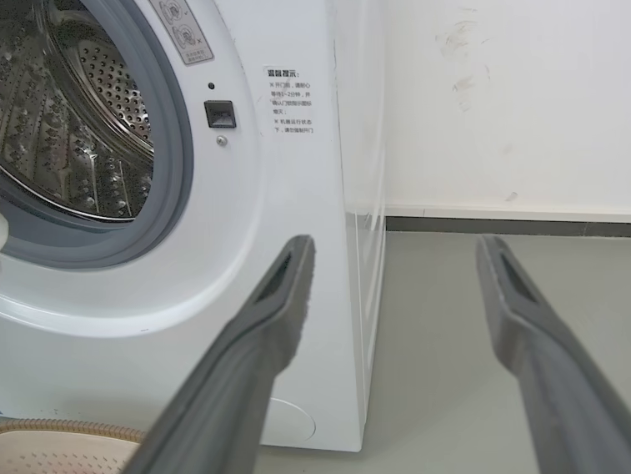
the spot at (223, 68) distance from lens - 32.9cm
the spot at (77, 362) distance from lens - 55.9cm
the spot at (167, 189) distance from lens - 40.3cm
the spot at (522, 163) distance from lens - 88.4cm
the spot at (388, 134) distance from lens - 92.9cm
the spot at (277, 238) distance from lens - 38.4cm
